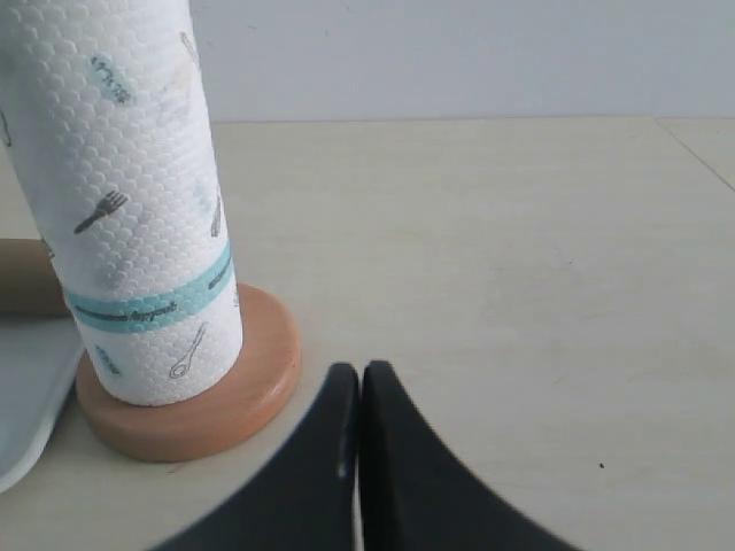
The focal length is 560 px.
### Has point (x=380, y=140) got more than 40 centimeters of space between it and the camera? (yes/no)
yes

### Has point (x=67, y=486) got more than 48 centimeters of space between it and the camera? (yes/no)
no

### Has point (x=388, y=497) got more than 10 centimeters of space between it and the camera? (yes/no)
no

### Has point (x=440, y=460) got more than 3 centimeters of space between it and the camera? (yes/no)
yes

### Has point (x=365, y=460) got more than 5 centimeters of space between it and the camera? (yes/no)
yes

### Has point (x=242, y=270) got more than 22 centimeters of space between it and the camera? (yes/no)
yes

